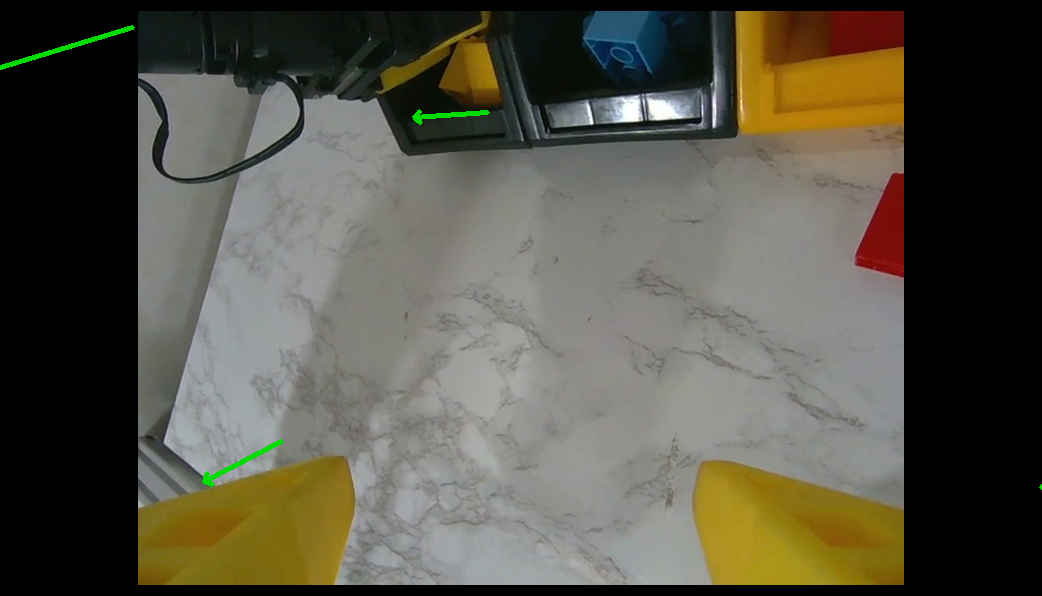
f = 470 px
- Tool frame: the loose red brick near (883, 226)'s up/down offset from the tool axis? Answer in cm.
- Up by 1.9cm
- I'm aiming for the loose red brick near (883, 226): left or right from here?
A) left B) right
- B
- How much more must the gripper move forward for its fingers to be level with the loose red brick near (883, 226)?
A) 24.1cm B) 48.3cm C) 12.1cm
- C
